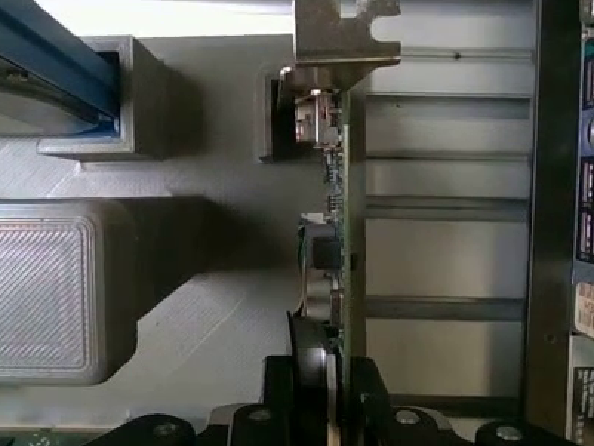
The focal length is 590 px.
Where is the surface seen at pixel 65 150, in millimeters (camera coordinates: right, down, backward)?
(-77, -24, -192)

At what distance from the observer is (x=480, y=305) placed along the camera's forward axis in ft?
0.770

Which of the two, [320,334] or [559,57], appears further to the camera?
[559,57]

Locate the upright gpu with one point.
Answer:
(338, 228)

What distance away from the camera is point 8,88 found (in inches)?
5.48

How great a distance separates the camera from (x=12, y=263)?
0.085 m

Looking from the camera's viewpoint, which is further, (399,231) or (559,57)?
(399,231)

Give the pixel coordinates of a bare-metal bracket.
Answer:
(345, 30)

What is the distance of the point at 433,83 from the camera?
9.11 inches

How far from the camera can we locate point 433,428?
4.25 inches

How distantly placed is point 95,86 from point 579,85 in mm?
166

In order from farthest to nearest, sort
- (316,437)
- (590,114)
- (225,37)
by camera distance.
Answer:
(225,37), (590,114), (316,437)

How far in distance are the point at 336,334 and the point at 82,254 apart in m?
0.083

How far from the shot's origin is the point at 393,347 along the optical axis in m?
0.236

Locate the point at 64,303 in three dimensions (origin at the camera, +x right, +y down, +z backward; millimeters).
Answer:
(-35, 12, -85)

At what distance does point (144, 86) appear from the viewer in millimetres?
197

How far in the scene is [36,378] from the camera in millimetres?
87

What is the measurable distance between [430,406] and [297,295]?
70 mm

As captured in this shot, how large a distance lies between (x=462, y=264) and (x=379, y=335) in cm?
4.3
